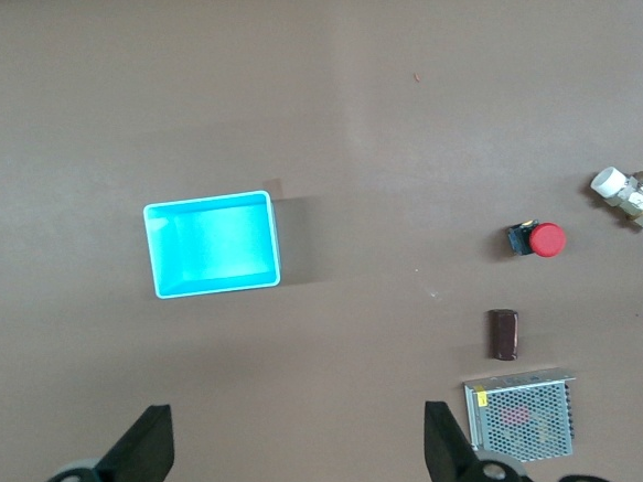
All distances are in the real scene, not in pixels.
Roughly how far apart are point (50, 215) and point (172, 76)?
0.789 ft

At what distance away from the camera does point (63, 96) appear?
55.0 centimetres

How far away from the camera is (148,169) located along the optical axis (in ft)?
1.810

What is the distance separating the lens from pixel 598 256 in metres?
0.544

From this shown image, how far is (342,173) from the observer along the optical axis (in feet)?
1.792

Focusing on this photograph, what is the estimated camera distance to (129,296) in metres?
0.560

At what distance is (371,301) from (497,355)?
0.176 meters

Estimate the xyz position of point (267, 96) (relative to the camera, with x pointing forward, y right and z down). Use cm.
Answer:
(54.4, -6.8, -18.2)

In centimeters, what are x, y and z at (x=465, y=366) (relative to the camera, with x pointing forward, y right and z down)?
(55.5, 19.1, 16.6)

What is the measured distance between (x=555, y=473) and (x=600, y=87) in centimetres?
51.0

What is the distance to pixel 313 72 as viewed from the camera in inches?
21.30

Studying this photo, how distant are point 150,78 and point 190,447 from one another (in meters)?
0.485

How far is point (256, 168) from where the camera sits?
1.799 ft

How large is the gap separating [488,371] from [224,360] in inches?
13.71

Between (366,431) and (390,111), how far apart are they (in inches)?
16.49

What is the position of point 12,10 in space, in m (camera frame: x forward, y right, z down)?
(0.547, -0.387, -0.289)

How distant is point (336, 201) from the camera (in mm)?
548

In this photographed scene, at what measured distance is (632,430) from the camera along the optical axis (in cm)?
55.4
